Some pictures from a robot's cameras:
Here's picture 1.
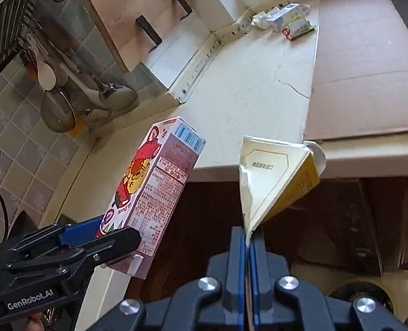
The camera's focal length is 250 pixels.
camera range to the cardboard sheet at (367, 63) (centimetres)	26.7
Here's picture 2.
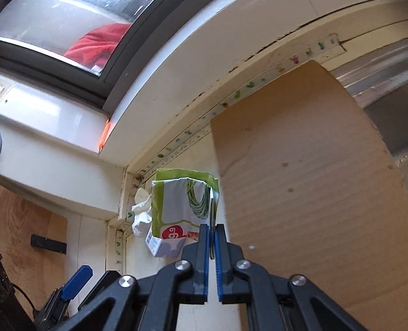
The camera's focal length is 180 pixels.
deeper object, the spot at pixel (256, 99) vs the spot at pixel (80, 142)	spot at pixel (80, 142)
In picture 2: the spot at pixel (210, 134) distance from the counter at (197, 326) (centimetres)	26.3
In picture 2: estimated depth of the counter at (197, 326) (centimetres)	15.1
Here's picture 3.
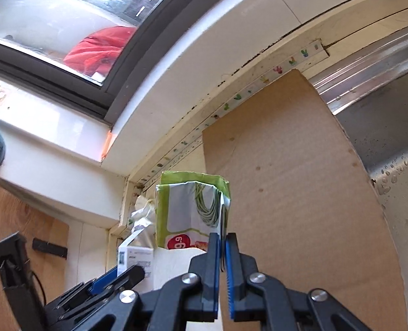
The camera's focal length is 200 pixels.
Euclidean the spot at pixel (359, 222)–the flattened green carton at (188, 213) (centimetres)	12.1
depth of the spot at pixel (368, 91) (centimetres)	15.0
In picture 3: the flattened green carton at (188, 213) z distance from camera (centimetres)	12.3
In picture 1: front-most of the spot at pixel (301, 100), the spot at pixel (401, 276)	spot at pixel (301, 100)
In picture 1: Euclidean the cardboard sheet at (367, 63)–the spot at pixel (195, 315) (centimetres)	35.3
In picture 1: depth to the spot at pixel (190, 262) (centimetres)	53.1
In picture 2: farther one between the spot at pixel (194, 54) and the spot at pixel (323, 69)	spot at pixel (194, 54)
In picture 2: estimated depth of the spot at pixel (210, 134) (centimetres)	26.3
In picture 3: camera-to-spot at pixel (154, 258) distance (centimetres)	30.3
